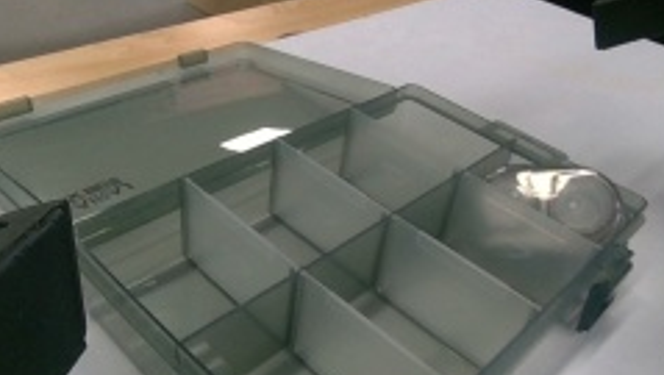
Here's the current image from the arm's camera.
From the camera's point of view, is point (281, 48) or point (487, 237) farther away?
[1] point (281, 48) [2] point (487, 237)
Answer: 1
Distance between point (154, 45) and the box at (281, 295) please
[1] 8 inches [2] 13 inches
Answer: 2
What's the depth of the box at (281, 295) in this frame?
[1] 8 inches [2] 14 inches
Answer: 1
How far from point (662, 31) is point (487, 237)?
[1] 16 inches [2] 9 inches [3] 6 inches [4] 27 inches
Answer: 3
I'd like the distance from the camera to point (209, 340).
[1] 2 inches [2] 7 inches [3] 15 inches [4] 3 inches
Answer: 2
Point (154, 45) is how far from the camera?
[1] 33 inches [2] 19 inches
Answer: 2
